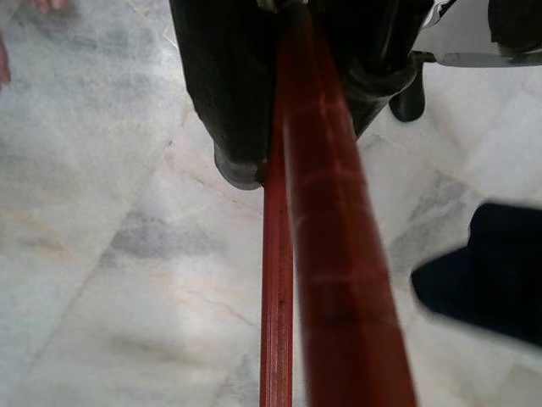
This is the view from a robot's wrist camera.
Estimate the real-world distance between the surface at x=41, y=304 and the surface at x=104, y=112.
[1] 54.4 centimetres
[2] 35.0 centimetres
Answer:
2
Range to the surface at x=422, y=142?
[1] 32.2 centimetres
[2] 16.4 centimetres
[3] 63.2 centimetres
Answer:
3
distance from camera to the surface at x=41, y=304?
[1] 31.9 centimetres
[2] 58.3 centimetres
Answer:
2
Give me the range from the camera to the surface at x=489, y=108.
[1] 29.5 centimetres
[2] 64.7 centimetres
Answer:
2
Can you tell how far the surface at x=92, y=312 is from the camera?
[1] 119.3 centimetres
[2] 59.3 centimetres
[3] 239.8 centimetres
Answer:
2
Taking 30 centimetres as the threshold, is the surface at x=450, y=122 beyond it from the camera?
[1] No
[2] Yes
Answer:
2
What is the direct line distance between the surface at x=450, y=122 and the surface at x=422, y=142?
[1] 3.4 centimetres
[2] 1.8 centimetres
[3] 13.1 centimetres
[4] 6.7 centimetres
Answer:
4
